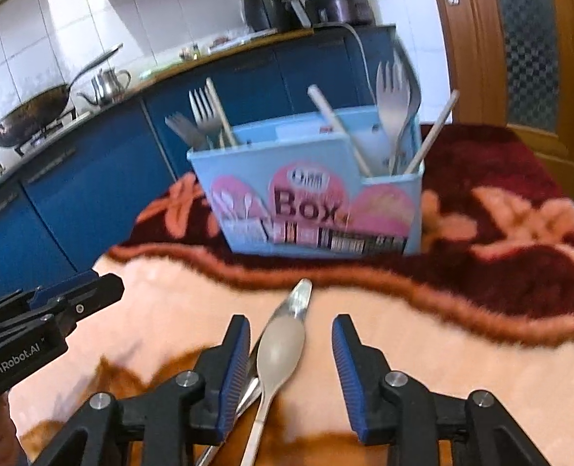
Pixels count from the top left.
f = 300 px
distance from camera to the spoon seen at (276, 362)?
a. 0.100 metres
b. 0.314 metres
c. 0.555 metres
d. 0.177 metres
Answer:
d. 0.177 metres
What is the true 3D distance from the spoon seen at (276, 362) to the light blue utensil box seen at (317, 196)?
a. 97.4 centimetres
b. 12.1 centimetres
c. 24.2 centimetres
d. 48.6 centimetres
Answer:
b. 12.1 centimetres
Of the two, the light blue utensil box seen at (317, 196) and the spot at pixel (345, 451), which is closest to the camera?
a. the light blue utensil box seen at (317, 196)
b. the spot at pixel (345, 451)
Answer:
b. the spot at pixel (345, 451)
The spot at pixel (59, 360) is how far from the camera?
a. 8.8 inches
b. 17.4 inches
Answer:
a. 8.8 inches
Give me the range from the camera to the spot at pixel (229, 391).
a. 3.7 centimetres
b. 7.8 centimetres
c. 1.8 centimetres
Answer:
b. 7.8 centimetres
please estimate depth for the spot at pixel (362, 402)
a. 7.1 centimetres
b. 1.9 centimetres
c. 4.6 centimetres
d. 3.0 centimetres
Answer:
a. 7.1 centimetres
